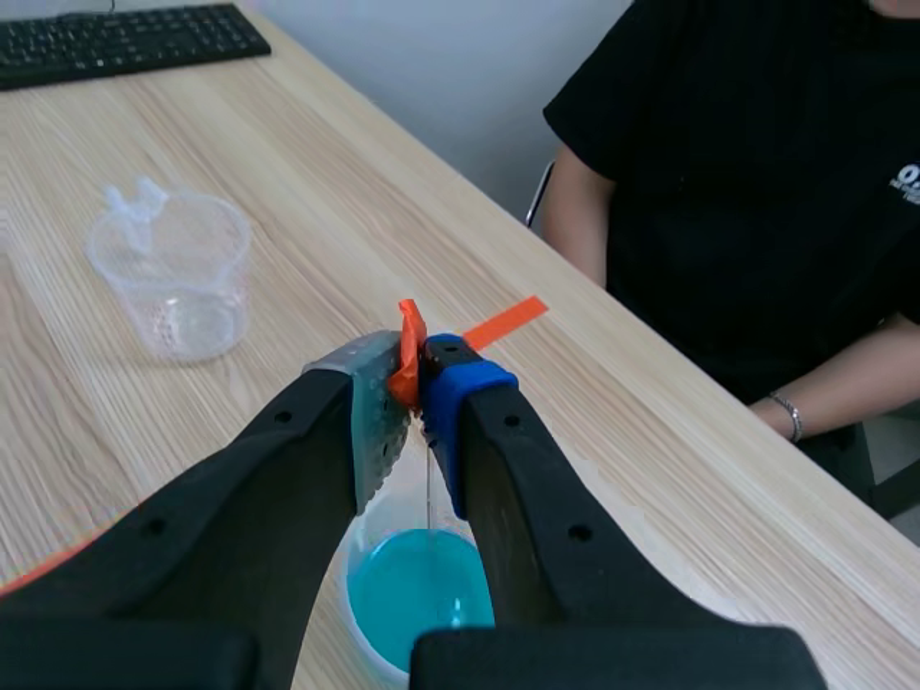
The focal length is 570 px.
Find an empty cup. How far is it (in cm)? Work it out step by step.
Position in the image: (173, 270)
Edges: (162, 359), (171, 192)
Size in the image = √((171 − 162)² + (359 − 192)²) = 167 px
True size ≈ 11.3 cm
Depth = focal length × true size / size in the image = 570 × 11.3 / 167 = 38.6 cm
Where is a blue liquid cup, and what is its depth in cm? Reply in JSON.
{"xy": [416, 594], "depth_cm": 30.7}
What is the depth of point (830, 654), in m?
0.339
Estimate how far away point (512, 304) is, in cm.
48.7
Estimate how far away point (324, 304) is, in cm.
45.1
